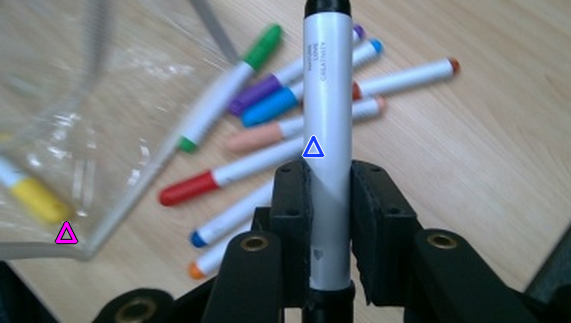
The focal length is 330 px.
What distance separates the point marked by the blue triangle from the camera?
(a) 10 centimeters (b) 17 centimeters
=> (a) 10 centimeters
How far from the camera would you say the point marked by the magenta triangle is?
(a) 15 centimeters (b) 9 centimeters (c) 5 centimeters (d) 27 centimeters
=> (d) 27 centimeters
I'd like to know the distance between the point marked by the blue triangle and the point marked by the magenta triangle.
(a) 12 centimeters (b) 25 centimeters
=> (b) 25 centimeters
